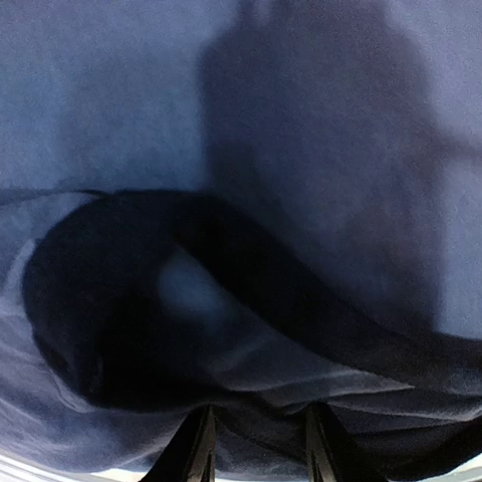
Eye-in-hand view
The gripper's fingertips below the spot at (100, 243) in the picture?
yes
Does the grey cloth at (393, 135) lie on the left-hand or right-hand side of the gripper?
right
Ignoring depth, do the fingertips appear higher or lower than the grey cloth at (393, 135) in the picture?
lower
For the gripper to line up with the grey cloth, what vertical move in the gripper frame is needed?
up 8.0 centimetres
